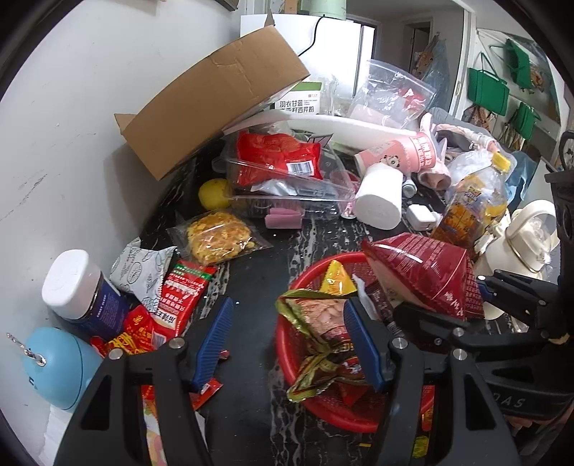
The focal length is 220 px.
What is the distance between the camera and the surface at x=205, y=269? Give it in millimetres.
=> 266 millimetres
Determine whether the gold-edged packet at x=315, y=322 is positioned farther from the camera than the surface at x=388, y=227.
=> No
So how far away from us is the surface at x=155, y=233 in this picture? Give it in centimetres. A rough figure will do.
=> 32 centimetres
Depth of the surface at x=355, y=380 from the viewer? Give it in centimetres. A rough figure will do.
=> 13 centimetres
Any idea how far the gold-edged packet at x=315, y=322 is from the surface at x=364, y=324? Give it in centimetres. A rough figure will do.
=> 6 centimetres
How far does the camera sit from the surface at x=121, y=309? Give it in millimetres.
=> 194 millimetres
